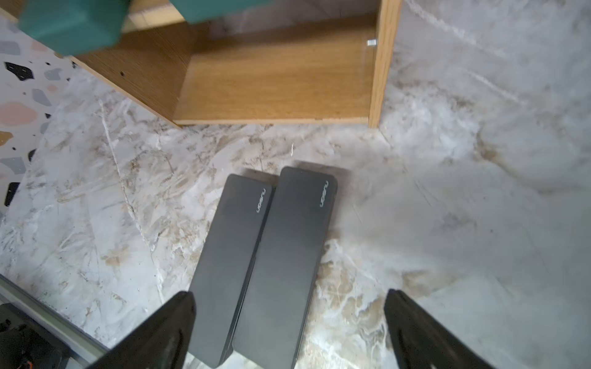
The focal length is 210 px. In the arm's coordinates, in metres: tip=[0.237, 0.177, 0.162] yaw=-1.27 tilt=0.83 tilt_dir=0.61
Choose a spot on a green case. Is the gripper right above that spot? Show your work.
Green case: pixel (77, 27)
Going straight down, the gripper lands at: (335, 274)
Gap right in the image ≈ -0.122 m
Gap up in the image ≈ 0.143 m
Image right, in the arm's axes = (cos(yaw), sin(yaw)) = (cos(-1.27), sin(-1.27)) = (0.296, -0.955)
Image up, in the arm's axes = (-sin(yaw), cos(yaw)) = (0.955, 0.296)
Move = gap right * image right + gap up * image up = -0.122 * (0.296, -0.955) + 0.143 * (0.955, 0.296) = (0.100, 0.159) m
Goal = tip + move = (0.237, 0.177) + (0.100, 0.159) = (0.337, 0.336) m
Length of the move = sqrt(0.100^2 + 0.159^2) = 0.188 m
Lined up (within 0.02 m)? 0.188 >= 0.02, so no
